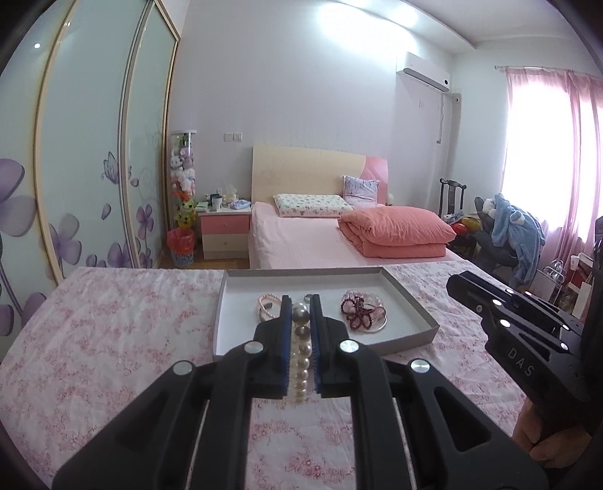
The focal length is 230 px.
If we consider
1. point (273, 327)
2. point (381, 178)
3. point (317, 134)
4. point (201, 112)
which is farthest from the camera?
point (381, 178)

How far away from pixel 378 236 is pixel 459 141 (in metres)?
2.490

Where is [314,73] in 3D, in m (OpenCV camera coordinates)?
(0.141, -1.774, 1.901)

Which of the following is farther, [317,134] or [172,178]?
[317,134]

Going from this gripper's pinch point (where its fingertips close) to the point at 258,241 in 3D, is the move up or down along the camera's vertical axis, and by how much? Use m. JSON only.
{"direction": "up", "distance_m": 0.068}

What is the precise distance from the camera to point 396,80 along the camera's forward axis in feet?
6.829

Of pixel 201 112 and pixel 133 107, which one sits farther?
pixel 201 112

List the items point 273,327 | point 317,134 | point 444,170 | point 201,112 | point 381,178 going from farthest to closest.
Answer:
point 444,170, point 381,178, point 317,134, point 201,112, point 273,327

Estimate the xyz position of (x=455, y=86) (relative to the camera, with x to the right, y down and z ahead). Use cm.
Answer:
(221.8, -229.9, 215.9)

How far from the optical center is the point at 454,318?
36.5 centimetres

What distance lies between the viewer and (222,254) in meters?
2.039

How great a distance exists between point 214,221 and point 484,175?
3066 millimetres

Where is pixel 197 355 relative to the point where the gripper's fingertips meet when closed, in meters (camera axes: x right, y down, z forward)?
(-0.138, 0.111, 0.133)

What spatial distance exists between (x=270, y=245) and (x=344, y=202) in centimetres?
103.9

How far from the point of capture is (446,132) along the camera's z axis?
98.25 inches

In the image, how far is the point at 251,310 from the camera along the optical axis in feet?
1.203

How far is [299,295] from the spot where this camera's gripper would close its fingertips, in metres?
0.292

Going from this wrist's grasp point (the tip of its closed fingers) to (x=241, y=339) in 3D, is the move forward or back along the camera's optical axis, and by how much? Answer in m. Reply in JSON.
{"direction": "forward", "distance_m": 0.172}

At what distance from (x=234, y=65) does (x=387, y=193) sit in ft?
7.290

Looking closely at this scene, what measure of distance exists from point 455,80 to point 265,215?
3305 millimetres

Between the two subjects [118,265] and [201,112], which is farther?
[201,112]

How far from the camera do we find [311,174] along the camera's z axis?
2244 millimetres

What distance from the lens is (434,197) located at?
2.815m

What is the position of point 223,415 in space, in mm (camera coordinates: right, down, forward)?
(-21, 45, 47)

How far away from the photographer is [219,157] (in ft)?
6.688

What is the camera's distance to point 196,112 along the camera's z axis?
70.89 inches

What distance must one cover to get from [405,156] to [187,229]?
2583 mm
